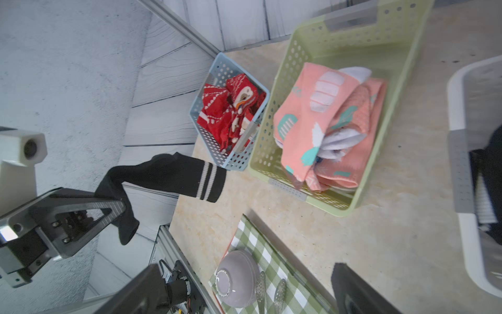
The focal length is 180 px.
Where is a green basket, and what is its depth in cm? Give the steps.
Pixel: (370, 34)
Edge pixels: (279, 67), (395, 111)
Size in pixels = √((395 - 279)² + (111 - 67)²) = 124 px
True size ≈ 21.4 cm
Distance from the camera = focal length · true size / size in pixels = 180 · 21.4 / 124 = 31.1 cm
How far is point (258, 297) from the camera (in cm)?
37.0
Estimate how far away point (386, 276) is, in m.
0.26
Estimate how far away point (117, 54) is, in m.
0.53
